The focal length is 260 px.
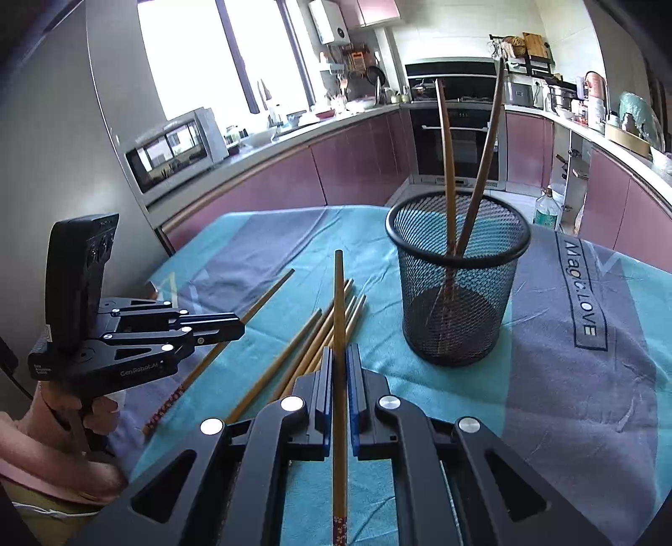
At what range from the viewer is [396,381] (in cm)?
16.7

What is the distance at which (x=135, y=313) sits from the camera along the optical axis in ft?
0.512

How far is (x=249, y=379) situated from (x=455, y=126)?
2215 millimetres

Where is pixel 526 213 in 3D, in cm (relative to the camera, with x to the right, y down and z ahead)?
(137.0, -55.5, 144.7)

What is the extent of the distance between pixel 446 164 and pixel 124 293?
2.022ft

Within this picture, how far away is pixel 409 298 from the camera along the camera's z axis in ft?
0.511

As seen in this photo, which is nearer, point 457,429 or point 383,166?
point 457,429

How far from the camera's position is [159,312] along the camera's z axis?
0.168 meters

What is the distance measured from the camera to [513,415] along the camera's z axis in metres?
0.121

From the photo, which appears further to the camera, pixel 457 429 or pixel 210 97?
pixel 210 97

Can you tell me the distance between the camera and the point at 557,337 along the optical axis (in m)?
0.146

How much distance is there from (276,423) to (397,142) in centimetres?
217.6

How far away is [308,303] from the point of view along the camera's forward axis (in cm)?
24.6

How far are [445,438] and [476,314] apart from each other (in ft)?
0.285

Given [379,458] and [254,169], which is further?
[254,169]

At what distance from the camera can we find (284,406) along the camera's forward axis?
0.244 ft

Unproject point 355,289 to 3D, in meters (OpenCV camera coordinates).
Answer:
(0.017, -0.001, 0.246)

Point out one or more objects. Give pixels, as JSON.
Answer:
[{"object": "mesh cup", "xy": [458, 294]}]
